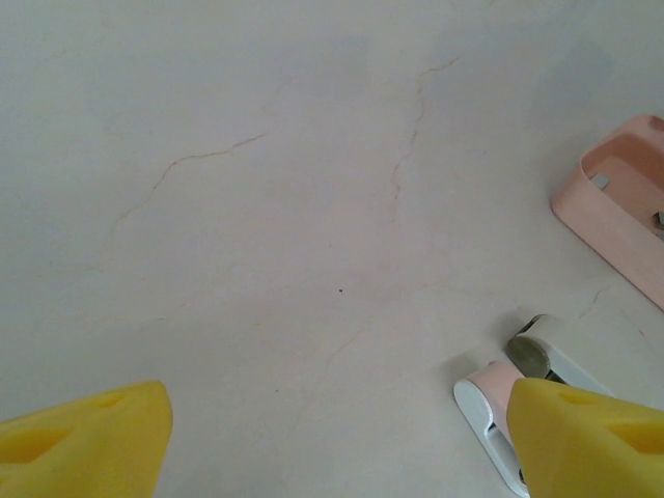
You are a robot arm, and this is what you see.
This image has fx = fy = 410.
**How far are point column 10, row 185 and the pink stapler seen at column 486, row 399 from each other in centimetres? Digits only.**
30.0

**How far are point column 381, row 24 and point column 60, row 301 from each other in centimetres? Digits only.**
38.0

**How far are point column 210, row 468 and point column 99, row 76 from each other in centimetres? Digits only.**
29.1

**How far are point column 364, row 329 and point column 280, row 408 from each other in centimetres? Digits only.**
6.4

